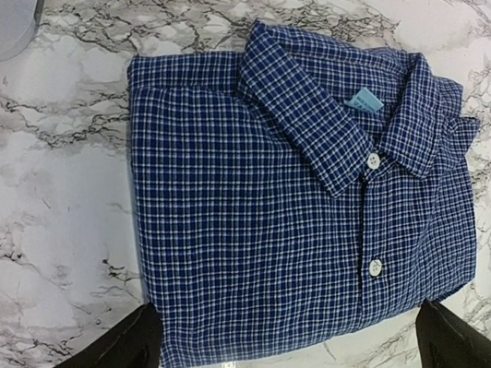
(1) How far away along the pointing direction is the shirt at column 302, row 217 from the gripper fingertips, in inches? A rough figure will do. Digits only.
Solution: 4
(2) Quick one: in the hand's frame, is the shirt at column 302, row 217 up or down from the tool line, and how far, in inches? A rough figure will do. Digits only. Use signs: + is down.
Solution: 1
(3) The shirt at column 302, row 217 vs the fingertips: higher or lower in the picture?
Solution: higher
